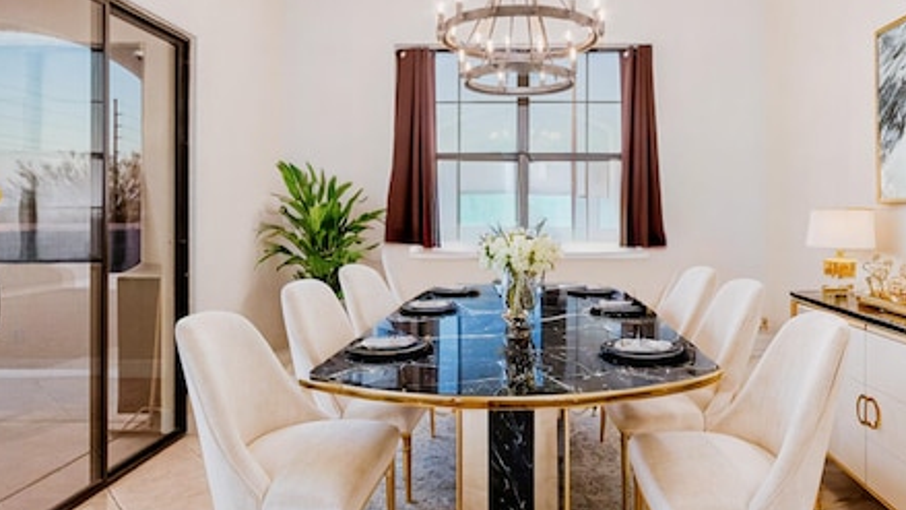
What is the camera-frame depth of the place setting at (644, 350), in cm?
204.3
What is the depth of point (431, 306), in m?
2.951
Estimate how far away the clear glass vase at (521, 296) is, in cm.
244.9
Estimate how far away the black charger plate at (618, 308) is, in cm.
285.0
